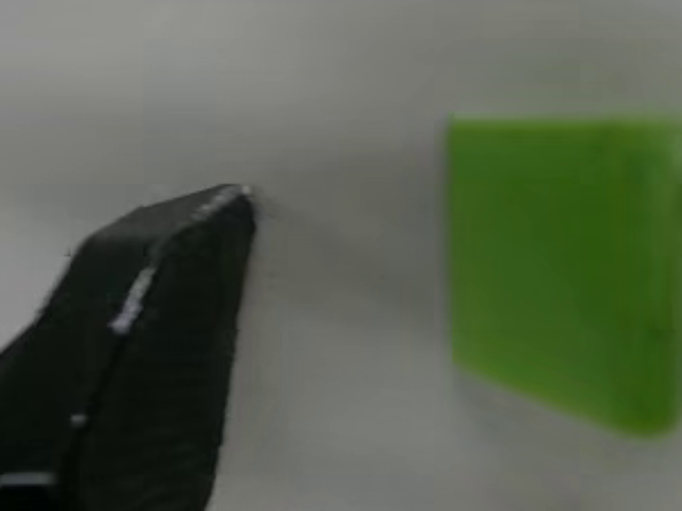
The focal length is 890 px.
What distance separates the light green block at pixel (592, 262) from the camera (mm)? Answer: 84 mm
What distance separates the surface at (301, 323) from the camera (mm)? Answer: 107 mm
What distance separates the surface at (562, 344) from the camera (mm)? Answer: 88 mm
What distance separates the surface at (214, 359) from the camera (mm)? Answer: 91 mm
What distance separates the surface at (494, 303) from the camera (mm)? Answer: 94 mm
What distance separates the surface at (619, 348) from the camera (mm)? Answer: 84 mm
